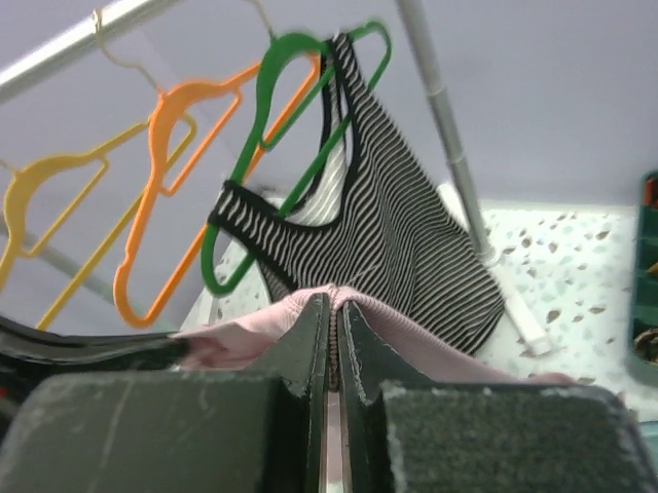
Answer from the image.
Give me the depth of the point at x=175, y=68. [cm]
82.3 centimeters
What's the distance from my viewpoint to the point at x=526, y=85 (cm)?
56.1 centimeters
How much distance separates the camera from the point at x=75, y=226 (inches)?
28.0 inches
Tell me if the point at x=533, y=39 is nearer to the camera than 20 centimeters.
nope
